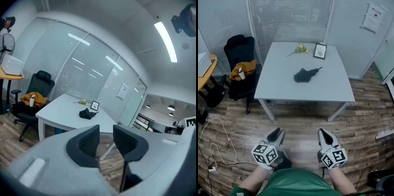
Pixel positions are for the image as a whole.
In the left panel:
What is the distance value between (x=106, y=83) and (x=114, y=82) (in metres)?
0.278

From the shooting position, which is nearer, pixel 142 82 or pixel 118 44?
pixel 118 44

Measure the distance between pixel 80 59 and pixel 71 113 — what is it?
1.216 metres

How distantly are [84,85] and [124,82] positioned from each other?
1.236 m

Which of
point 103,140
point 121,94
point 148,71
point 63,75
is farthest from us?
point 148,71

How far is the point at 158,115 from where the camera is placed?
114.53 inches

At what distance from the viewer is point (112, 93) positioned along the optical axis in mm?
1680

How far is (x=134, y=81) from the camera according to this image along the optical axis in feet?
6.116

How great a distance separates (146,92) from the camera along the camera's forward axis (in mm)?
2318

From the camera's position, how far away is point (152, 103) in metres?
3.432

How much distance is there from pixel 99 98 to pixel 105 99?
0.658ft

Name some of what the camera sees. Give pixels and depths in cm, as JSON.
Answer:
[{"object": "umbrella", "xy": [87, 114], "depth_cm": 69.6}]

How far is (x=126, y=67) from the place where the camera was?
1615 mm

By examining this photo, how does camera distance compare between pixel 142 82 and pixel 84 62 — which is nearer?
pixel 84 62

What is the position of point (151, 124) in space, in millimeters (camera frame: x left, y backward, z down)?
(-195, -149, 100)

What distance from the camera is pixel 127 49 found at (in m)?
1.456

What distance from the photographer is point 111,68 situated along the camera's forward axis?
1482 millimetres

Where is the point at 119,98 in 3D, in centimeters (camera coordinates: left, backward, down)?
(-69.3, -180.6, 0.7)
